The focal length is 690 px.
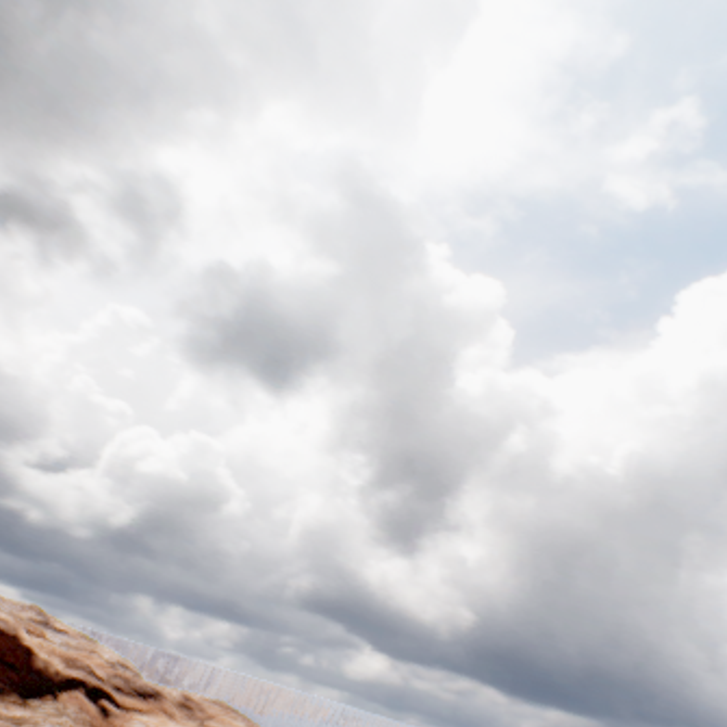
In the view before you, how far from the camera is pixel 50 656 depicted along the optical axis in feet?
138

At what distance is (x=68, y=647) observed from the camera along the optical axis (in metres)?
55.7

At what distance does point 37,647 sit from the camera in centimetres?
4199

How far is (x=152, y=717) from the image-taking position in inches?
1724

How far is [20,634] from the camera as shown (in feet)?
132

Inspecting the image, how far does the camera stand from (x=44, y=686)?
39.9 metres

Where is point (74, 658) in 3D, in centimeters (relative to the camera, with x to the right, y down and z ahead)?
(-1919, 1999, 4334)

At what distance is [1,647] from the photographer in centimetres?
3873

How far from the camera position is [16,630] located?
3998 centimetres

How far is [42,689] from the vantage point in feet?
130
